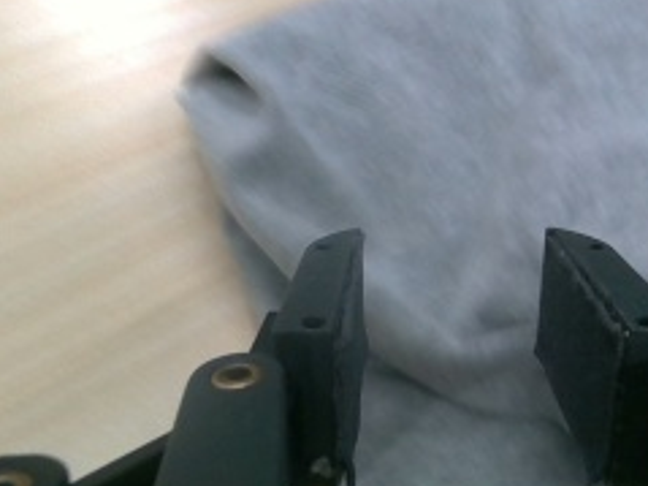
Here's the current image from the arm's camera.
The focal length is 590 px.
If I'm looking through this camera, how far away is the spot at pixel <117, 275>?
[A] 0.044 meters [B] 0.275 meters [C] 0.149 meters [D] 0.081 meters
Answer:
C
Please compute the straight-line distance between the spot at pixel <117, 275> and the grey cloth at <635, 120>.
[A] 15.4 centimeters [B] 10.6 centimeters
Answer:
A
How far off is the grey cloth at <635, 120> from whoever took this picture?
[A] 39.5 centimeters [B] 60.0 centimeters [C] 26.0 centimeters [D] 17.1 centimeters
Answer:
D
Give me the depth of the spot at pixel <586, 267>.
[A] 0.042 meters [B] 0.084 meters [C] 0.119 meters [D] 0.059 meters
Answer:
B
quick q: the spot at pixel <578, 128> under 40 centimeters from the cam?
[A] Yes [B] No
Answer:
A
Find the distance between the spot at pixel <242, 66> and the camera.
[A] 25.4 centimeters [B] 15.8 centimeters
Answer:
B
